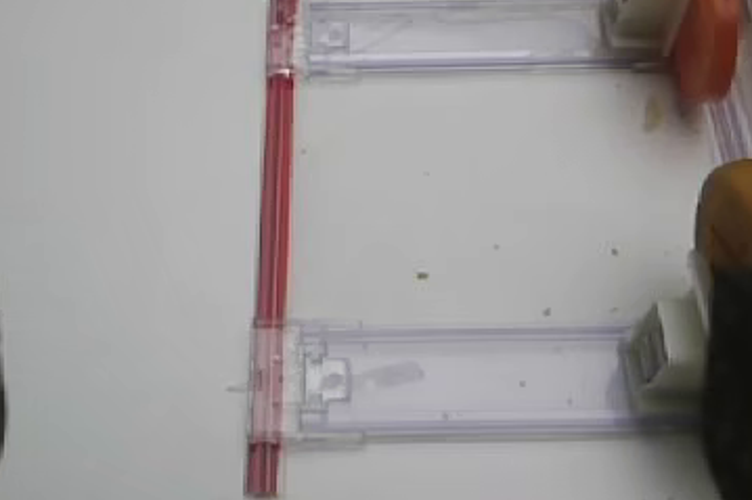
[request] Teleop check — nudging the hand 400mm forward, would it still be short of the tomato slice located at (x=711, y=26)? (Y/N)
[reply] N
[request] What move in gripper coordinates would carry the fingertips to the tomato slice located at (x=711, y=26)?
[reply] In the end effector's own frame, reaching the tomato slice located at (x=711, y=26) takes a move of 119mm right, 27mm down and 218mm forward.
